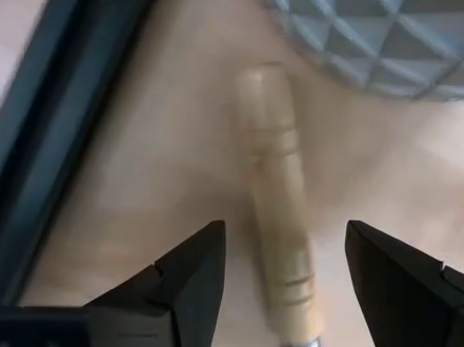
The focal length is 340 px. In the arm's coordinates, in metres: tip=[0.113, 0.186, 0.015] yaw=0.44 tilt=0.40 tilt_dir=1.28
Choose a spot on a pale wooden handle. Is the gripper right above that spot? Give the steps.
Pale wooden handle: at (278, 228)
Spot straight below the gripper: (267, 227)
Error right in the image ~ 0.004 m
Error up in the image ~ 0.000 m
Image right, in the arm's axes = (cos(yaw), sin(yaw)) = (cos(0.44), sin(0.44)) = (0.905, 0.426)
Image up, in the arm's axes = (-sin(yaw), cos(yaw)) = (-0.426, 0.905)
Move = error right * image right + error up * image up = 0.004 * (0.905, 0.426) + 0.000 * (-0.426, 0.905) = (0.004, 0.002) m
New position = tip + move = (0.113, 0.186) + (0.004, 0.002) = (0.117, 0.188) m
Distance to move = sqrt(0.004**2 + 0.002**2) = 0.004 m
Lined up (within 0.02 m)? 0.004 < 0.02, so yes
